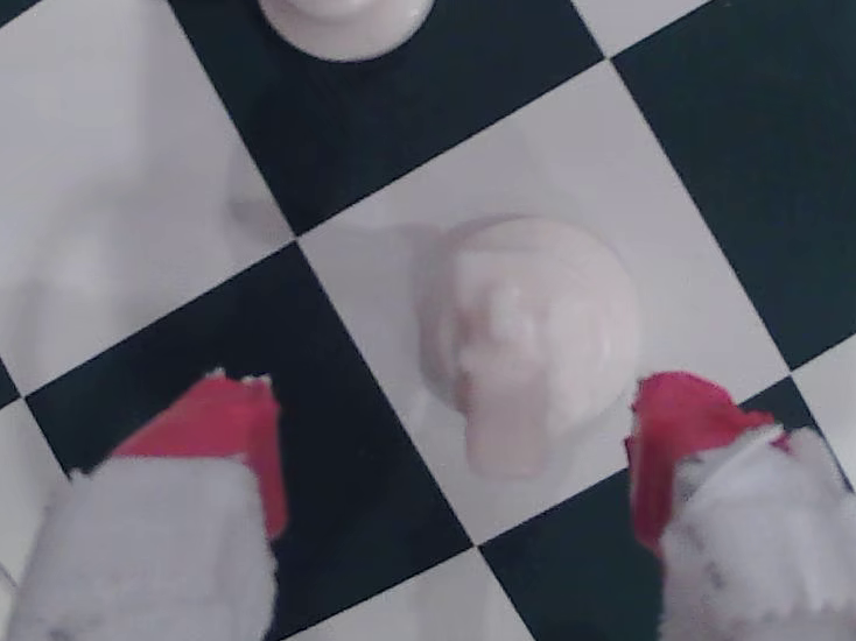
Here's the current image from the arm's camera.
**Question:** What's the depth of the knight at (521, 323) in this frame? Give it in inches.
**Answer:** About 5.2 in.

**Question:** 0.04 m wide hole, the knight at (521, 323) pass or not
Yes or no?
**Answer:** Yes.

